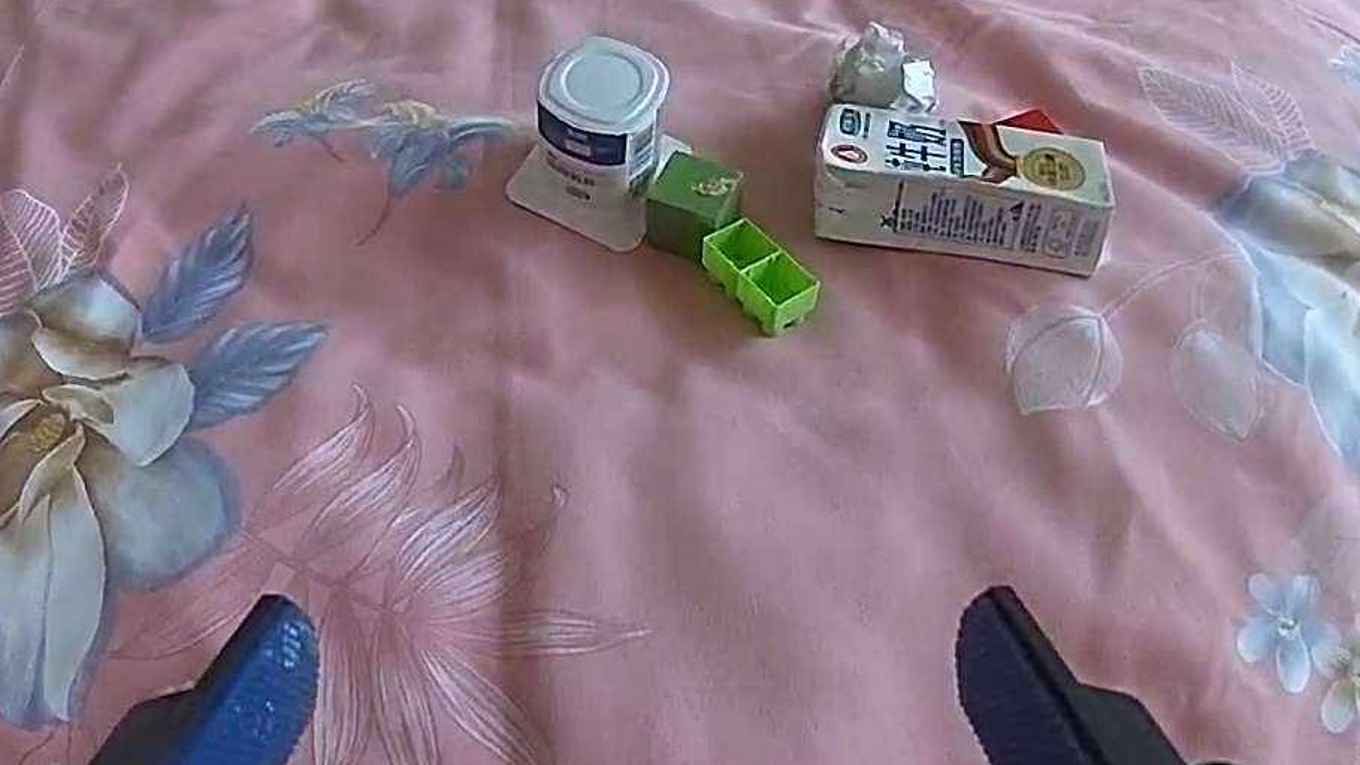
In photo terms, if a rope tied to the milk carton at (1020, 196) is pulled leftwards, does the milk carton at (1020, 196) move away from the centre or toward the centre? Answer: toward the centre
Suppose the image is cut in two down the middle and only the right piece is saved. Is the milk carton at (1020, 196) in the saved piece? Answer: yes
